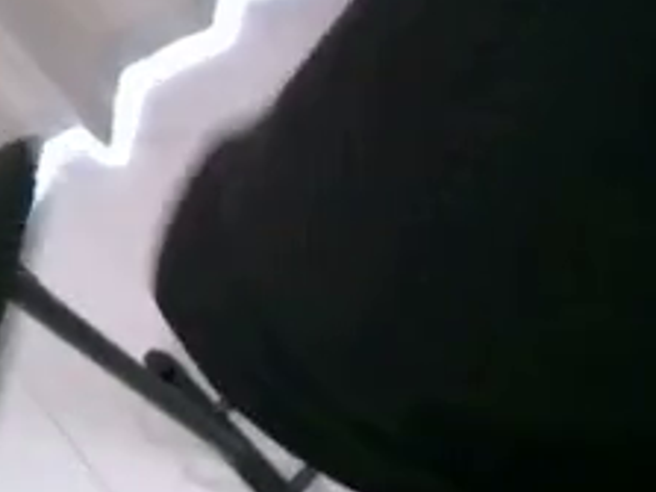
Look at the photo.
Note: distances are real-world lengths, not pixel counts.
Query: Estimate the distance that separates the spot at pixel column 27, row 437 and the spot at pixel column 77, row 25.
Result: Approximately 0.56 m.
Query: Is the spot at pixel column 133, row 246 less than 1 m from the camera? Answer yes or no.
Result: No.
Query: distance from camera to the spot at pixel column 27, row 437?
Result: Approximately 1.23 m.
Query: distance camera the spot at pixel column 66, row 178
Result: Approximately 1.41 m.
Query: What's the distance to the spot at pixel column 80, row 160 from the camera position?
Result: Approximately 1.42 m.
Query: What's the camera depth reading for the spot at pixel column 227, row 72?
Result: Approximately 1.45 m.
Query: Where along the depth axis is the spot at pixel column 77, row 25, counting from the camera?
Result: Approximately 1.32 m.
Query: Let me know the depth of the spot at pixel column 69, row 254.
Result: Approximately 1.36 m.
